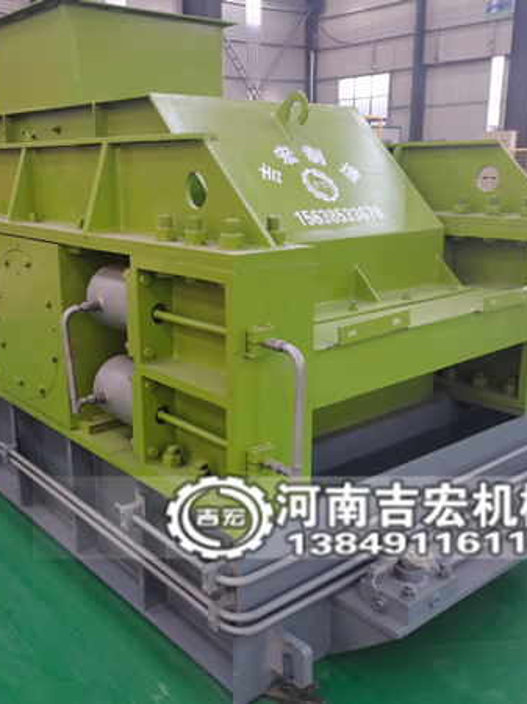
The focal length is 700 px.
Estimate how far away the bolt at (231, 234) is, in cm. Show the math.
Endpoints: (231, 218), (231, 249)
Real span ≈ 8.4 cm
Span in the image = 249 − 218 = 31 px
Depth = focal length × real span ÷ span in the image = 700 × 8.4 ÷ 31 = 189.7 cm
